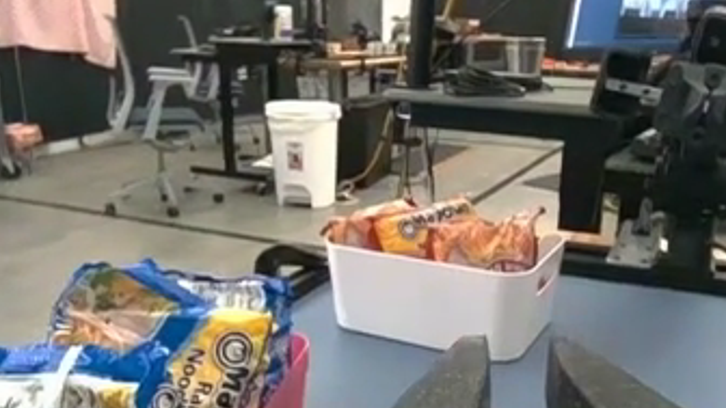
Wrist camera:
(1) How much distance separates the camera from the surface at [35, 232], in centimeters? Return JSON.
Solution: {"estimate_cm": 389.6}
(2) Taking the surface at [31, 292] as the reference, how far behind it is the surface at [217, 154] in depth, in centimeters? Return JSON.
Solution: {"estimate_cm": 196.4}
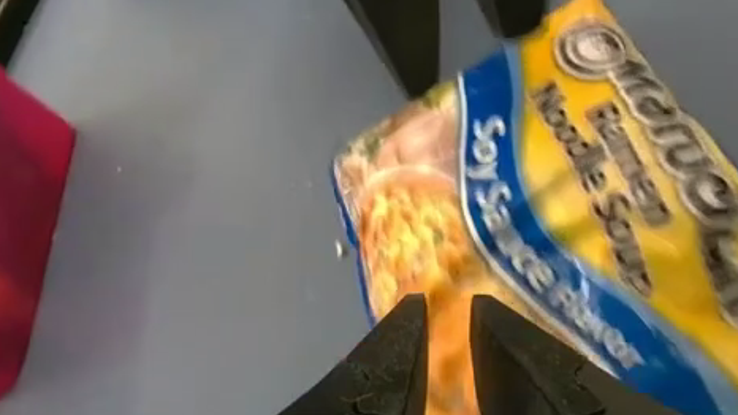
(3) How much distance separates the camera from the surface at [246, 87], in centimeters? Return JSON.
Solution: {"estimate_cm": 26.7}
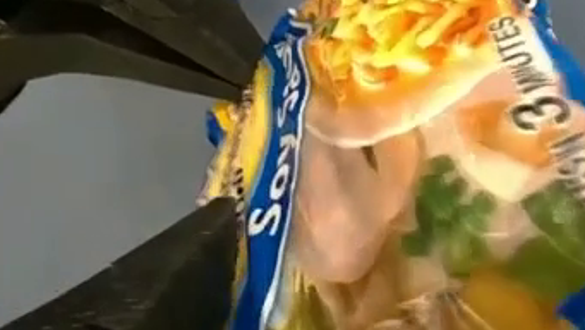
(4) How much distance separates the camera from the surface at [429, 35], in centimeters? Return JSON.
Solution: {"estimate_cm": 8.8}
